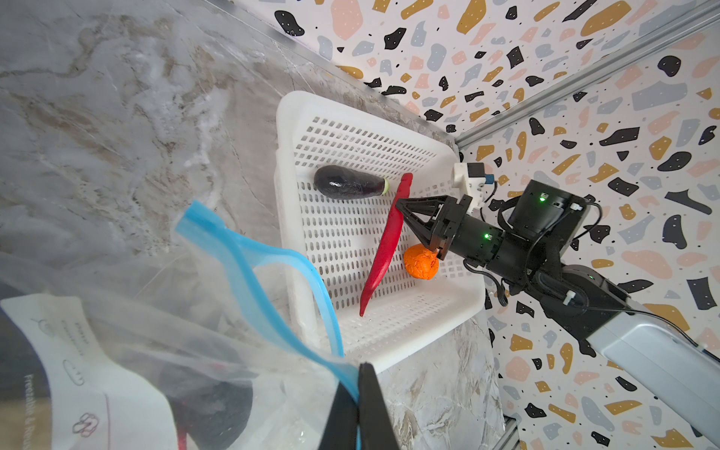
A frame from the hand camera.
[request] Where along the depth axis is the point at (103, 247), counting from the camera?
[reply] 212 mm
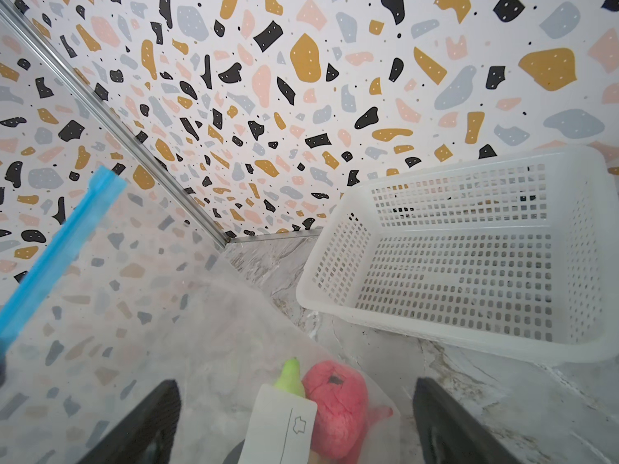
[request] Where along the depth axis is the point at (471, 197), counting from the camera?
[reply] 447 mm
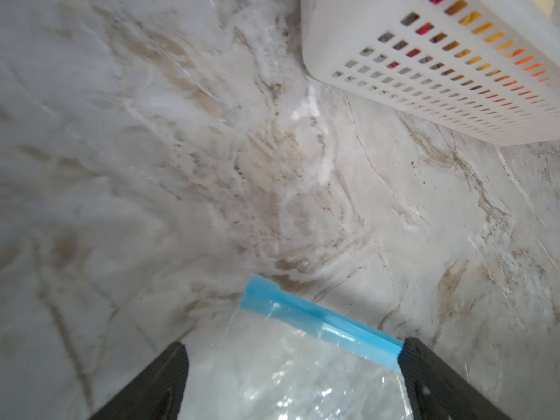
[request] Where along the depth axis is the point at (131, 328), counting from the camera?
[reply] 110 mm
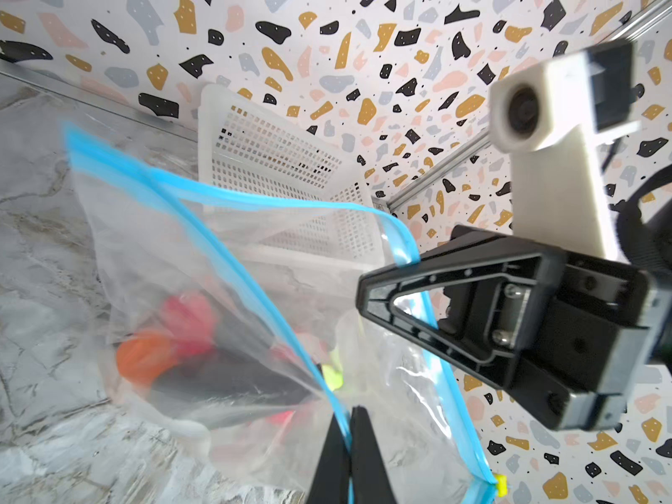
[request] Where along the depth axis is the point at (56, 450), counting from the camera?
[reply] 269 mm
